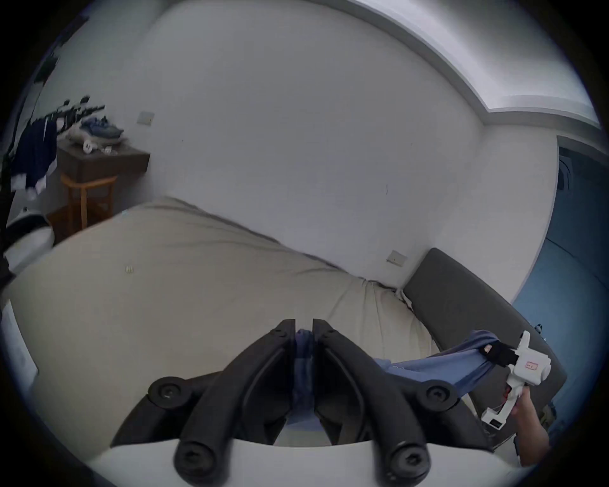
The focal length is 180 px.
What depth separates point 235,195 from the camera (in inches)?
41.52

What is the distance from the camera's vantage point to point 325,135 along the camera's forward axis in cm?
95.1

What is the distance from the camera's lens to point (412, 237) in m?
1.249

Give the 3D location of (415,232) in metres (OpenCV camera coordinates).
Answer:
(0.855, -0.088, 1.234)

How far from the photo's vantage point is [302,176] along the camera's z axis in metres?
1.040

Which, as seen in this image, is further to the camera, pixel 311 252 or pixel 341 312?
pixel 311 252

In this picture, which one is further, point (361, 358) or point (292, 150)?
point (292, 150)

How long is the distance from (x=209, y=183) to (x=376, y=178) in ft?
3.538

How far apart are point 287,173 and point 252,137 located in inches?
12.47

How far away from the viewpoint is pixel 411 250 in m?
1.291

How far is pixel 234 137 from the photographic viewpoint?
0.915 m

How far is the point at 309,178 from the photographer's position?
1049mm

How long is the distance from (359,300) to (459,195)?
1234 mm

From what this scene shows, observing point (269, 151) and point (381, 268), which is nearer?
point (269, 151)

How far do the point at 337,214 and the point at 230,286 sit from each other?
0.800 meters

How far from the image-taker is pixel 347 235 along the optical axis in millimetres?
1207

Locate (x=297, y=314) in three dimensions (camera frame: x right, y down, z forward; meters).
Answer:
(-0.028, 0.272, 0.658)

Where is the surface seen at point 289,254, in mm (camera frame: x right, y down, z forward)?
(-97, 62, 1123)

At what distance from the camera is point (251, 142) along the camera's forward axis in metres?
0.938

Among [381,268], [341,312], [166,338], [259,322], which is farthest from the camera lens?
[381,268]

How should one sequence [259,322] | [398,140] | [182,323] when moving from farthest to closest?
[398,140] → [259,322] → [182,323]

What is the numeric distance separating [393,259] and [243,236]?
1.110 meters

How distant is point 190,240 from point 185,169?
1.895 feet
